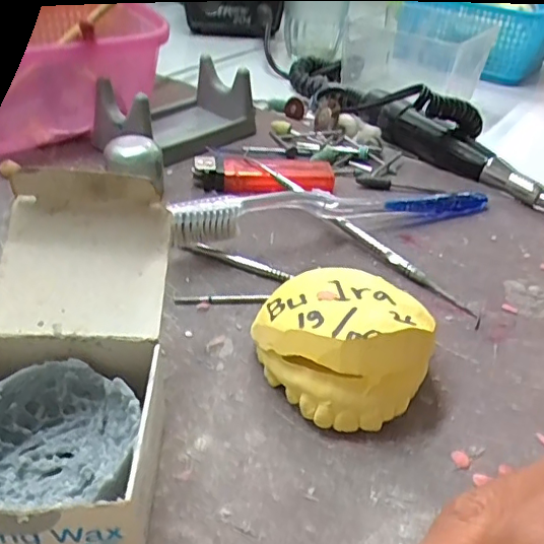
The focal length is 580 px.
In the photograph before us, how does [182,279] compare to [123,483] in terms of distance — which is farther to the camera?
[182,279]

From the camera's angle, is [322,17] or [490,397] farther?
[322,17]

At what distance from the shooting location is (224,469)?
179 millimetres

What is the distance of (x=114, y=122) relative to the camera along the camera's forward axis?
335 mm

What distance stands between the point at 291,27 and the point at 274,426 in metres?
0.433

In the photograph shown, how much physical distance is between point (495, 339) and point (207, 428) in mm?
126

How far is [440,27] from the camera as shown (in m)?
0.501

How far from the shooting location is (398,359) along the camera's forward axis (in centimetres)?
18.6

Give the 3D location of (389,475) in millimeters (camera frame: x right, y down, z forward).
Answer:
(37, 64, 182)

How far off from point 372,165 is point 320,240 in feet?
0.295

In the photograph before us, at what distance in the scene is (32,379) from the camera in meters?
0.171

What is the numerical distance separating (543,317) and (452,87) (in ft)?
1.099

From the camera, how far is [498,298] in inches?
10.27

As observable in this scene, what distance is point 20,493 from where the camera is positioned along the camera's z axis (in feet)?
0.497

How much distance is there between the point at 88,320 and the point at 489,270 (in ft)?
0.631

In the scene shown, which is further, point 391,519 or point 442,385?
point 442,385

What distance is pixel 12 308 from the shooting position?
0.175 m

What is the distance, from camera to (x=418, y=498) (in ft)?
0.578

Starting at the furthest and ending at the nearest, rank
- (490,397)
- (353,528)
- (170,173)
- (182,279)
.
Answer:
(170,173) > (182,279) > (490,397) > (353,528)

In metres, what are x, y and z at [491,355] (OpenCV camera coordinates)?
(0.087, 0.033, 0.230)

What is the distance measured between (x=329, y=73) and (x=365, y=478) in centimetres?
39.5

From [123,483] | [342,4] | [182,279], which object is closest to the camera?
[123,483]

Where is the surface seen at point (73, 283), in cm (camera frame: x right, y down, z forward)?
(-6.3, 0.4, 18.3)
